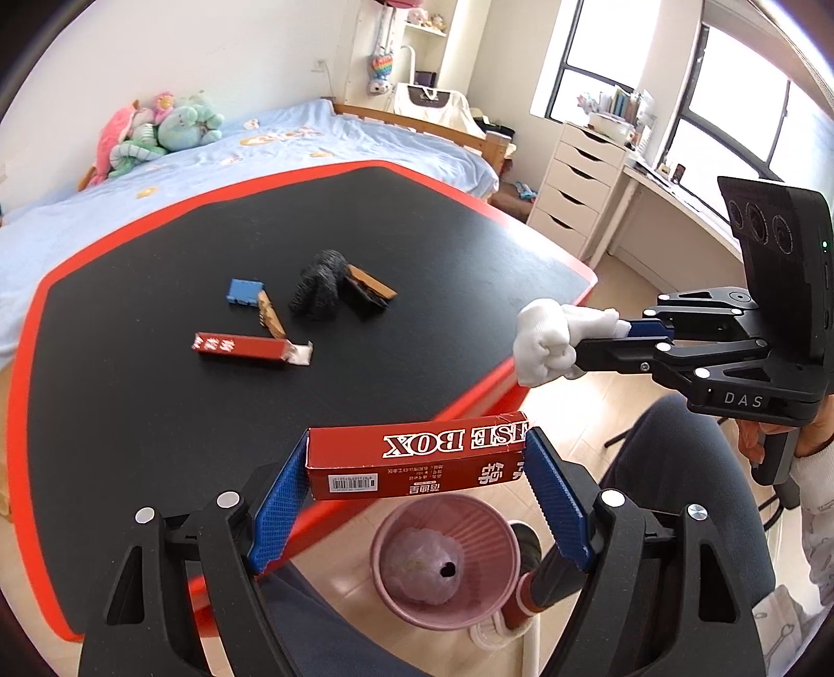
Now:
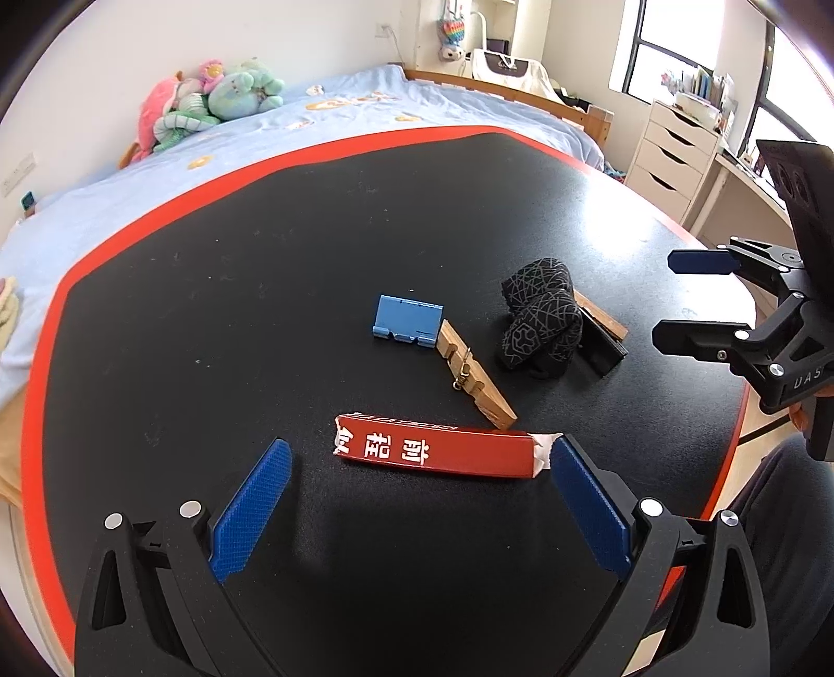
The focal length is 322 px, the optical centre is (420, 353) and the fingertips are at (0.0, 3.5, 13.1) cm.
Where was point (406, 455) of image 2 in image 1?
[223, 347]
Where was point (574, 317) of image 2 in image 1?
[317, 277]
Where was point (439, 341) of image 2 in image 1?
[258, 302]
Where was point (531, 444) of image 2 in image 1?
[283, 344]
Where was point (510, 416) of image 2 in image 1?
[282, 333]
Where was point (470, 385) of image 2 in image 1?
[266, 320]
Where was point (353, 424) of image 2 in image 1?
[203, 336]
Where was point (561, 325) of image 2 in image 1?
[312, 283]
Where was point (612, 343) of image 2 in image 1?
[368, 298]
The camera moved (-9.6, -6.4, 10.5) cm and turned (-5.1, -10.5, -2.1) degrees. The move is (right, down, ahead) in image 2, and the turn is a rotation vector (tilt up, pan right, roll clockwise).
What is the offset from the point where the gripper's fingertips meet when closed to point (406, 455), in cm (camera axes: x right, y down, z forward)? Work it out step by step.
Same point in image 1: (223, 347)
Lens distortion: large, but it mostly cancels out here
With the camera's turn undone = (223, 347) rotated by (5.1, 10.5, 2.1) degrees = (297, 314)
Disparity in y = 314 - 455 = -141 px
Pixels from centre = 314 - 353 = -39 px
Depth = (focal length * move down - pixels from centre * move ahead) / disparity = (322 * (-6.4) - (-39) * 10.5) / (-141) = (-2060.8 - (-409.5)) / (-141) = -1651.3 / (-141) = 11.7 cm
Right of the camera ~ -0.5 cm
Down from the camera ~ 3.9 cm
From the fingertips = (right, down, depth) - fingertips = (-0.5, 3.9, 11.7) - (0.0, 3.5, 13.1) = (-0.5, 0.4, -1.4) cm
Between the fingers? yes
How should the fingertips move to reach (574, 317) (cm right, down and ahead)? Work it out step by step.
Same point in image 1: (317, 277)
Lens distortion: too large to triangulate
Depth ~ 12.4 cm
Right of the camera ~ 6.5 cm
Down from the camera ~ -1.5 cm
From the fingertips = (right, down, depth) - fingertips = (6.5, -1.5, 12.4) - (0.0, 3.5, 13.1) = (6.5, -5.0, -0.7) cm
Between the fingers? no
